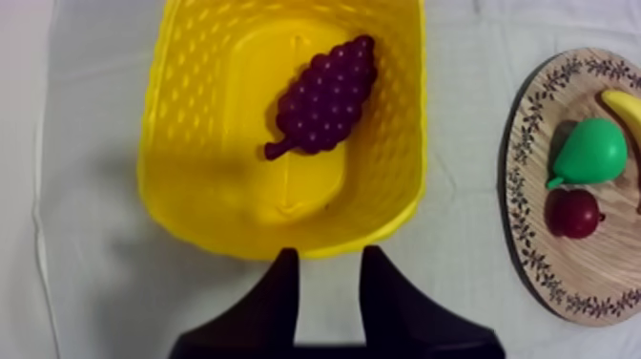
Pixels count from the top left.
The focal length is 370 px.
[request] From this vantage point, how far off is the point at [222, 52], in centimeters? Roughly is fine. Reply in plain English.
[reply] In camera coordinates, the point at [222, 52] has a depth of 34 cm.
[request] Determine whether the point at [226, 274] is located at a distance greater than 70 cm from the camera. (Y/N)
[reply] N
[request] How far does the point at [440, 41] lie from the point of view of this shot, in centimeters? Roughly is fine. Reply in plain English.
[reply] Along the camera's viewing axis, the point at [440, 41] is 35 cm out.
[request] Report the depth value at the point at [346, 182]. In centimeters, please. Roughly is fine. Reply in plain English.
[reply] The point at [346, 182] appears at a camera distance of 34 cm.
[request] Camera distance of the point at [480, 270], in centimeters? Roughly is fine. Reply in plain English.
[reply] The point at [480, 270] lies at roughly 33 cm from the camera.
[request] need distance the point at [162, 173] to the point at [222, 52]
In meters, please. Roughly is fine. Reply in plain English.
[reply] The 3D distance between the point at [162, 173] and the point at [222, 52] comes to 0.15 m.
